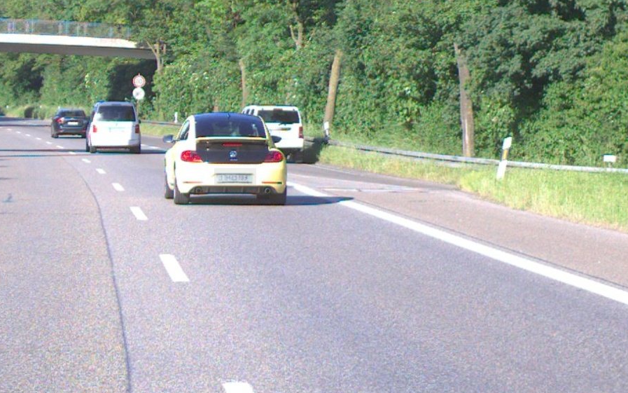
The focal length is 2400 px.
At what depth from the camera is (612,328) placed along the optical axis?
56.5ft

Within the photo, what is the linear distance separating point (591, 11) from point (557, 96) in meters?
3.21

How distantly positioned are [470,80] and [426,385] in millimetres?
58973

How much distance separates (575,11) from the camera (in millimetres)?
62157

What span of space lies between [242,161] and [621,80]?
80.9 ft

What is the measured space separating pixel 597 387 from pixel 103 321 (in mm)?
4851

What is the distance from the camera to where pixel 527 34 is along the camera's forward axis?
61358mm

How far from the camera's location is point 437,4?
72.9 meters

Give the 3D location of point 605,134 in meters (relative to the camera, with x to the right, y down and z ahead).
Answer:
(7.26, -1.54, 60.13)

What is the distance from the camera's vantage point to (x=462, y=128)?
237 ft

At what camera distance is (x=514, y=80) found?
6395cm

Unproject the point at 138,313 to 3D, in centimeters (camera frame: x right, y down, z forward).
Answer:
(-132, 87, 1802)

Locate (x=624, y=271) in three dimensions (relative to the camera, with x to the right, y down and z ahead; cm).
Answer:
(303, 73, 2366)

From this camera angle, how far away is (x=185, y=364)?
47.3 ft

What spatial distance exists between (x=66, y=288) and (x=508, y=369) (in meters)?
6.64

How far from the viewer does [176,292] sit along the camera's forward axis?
1989 cm

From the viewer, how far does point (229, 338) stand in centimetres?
1617
